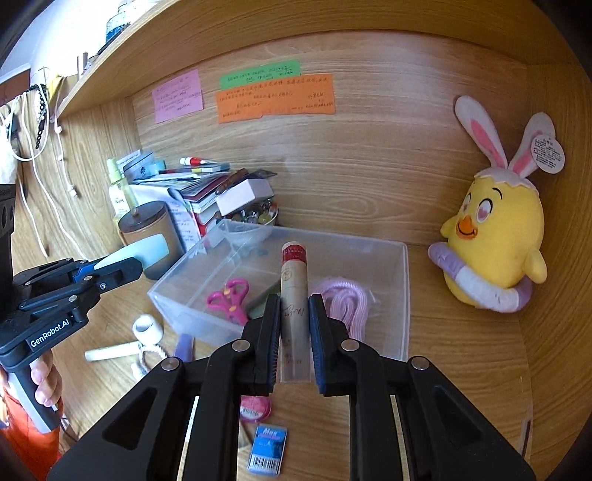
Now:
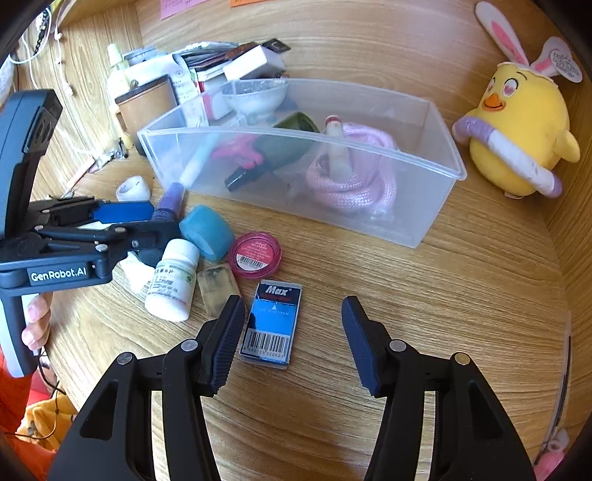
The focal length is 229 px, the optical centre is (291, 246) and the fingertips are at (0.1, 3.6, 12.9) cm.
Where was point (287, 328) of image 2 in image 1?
[278, 455]
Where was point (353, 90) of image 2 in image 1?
[333, 239]
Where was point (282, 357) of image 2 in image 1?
[275, 471]
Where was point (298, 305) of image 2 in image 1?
[284, 441]
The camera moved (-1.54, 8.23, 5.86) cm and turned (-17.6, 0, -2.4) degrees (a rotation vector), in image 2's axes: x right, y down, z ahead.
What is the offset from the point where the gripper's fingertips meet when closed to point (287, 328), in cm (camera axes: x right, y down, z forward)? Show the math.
Same point in image 1: (278, 455)
Lens distortion: too large to triangulate
Estimated depth ≈ 12.0 cm
Right of the camera ≈ -0.2 cm
Down from the camera ≈ 4.5 cm
Offset = (right, down, depth) − fingertips = (-0.2, 4.5, 12.0) − (0.1, 3.6, 12.9) = (-0.3, 0.9, -0.9) cm
Between the fingers? yes
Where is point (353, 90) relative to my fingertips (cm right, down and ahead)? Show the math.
Same point in image 1: (333, 239)
Lens distortion: too large to triangulate
Estimated depth ≈ 20.3 cm
Right of the camera ≈ 6.9 cm
Down from the camera ≈ -17.2 cm
Offset = (right, down, depth) − fingertips = (6.9, -17.2, 20.3) − (0.1, 3.6, 12.9) = (6.8, -20.8, 7.4) cm
Between the fingers? no
